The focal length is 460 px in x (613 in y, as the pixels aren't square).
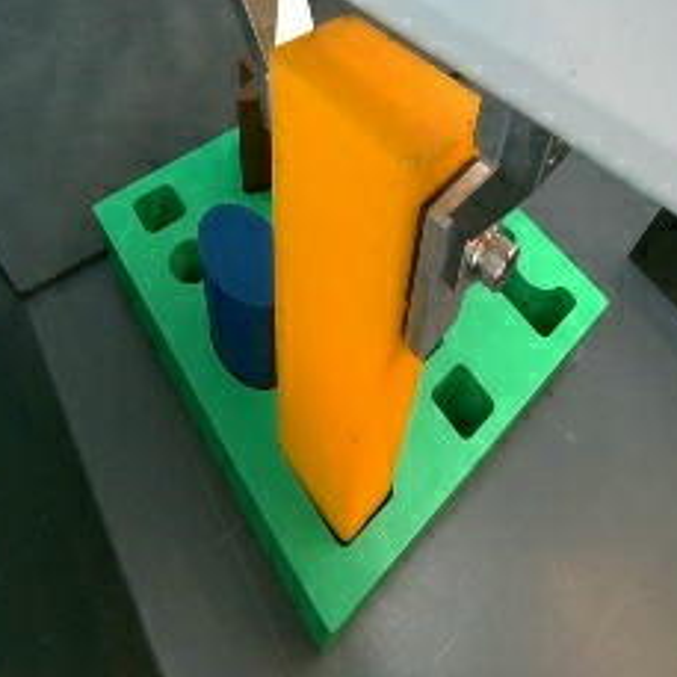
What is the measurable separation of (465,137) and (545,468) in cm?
23.2

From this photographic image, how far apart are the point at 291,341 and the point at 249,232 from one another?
65mm

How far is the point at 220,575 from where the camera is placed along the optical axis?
0.241 meters

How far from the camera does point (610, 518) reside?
0.282 meters

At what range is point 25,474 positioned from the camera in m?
0.202

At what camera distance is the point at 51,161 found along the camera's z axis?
11.75 inches

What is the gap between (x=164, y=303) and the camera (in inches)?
9.97

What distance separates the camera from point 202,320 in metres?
0.251

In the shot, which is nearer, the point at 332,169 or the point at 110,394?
the point at 332,169

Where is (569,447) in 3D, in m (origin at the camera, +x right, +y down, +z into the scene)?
(0.150, 0.054, 0.301)

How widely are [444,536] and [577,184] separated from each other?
292 mm

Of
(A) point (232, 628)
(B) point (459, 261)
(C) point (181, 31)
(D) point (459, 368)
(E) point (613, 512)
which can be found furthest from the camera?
(C) point (181, 31)

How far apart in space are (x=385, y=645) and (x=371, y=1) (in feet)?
0.736

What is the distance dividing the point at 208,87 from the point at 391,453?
10.46 inches

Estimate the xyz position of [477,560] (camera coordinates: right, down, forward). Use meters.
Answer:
(0.079, 0.095, 0.262)

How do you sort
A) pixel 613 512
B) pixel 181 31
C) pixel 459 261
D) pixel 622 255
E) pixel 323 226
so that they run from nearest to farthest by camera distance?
pixel 459 261, pixel 323 226, pixel 613 512, pixel 181 31, pixel 622 255

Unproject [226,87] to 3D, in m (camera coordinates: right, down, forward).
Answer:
(-0.086, -0.144, 0.353)

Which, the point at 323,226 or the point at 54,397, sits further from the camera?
the point at 54,397

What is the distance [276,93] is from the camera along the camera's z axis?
122mm

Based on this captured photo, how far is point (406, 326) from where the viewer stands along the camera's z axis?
0.437ft

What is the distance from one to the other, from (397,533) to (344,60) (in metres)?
0.156

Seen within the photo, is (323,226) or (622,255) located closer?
(323,226)

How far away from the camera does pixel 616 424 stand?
0.313m
